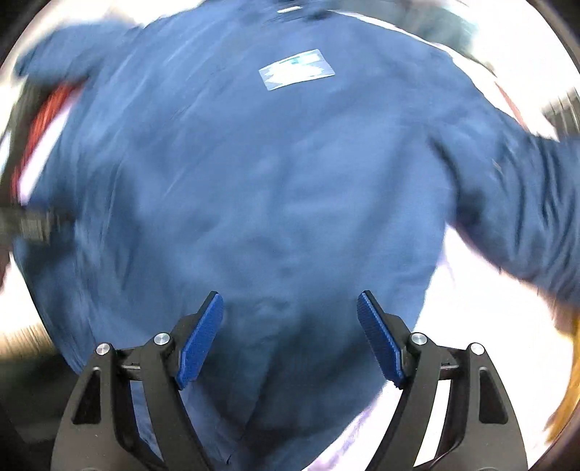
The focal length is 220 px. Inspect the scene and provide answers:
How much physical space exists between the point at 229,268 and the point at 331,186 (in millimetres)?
118

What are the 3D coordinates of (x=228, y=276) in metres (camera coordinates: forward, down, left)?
(0.193, 0.036, 0.054)

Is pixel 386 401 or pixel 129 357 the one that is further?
pixel 386 401

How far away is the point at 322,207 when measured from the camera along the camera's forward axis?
0.652 ft

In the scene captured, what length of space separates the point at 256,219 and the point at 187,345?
0.473 feet

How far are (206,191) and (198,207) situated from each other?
0.017m

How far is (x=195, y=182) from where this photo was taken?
209 mm

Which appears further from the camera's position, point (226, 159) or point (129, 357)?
point (226, 159)

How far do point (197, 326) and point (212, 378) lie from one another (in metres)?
0.133

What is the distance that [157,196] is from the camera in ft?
0.683

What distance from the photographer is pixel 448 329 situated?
0.164m

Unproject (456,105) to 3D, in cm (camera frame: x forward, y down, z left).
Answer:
(19.9, -17.6, -22.7)

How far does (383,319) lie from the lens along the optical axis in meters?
0.086

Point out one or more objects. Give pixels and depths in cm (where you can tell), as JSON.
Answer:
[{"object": "label", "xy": [297, 69]}, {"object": "jacket", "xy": [272, 181], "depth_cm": 20.6}]

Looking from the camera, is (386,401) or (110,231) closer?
(386,401)

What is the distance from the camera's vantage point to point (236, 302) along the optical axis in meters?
0.188

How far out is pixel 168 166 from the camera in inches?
8.32

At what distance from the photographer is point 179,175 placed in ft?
0.689
